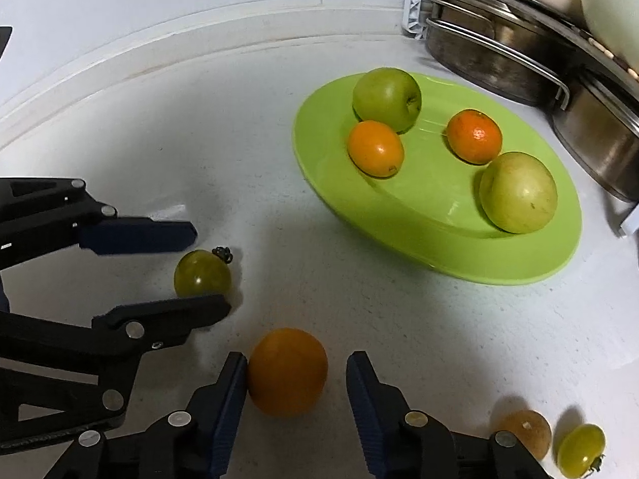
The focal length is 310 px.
A scan reads the image's pixels row by row starting from the bottom. Which does it reach first, the green fruit at <387, 97> or the orange fruit at <288, 365>? The orange fruit.
After a horizontal flip of the image, would the round orange at <474, 136> sit on the right side of the orange fruit at <288, 365>? No.
If the round orange at <474, 136> and the orange fruit at <288, 365> traded places, would the round orange at <474, 136> end up to the right or left of the orange fruit at <288, 365>? Left.
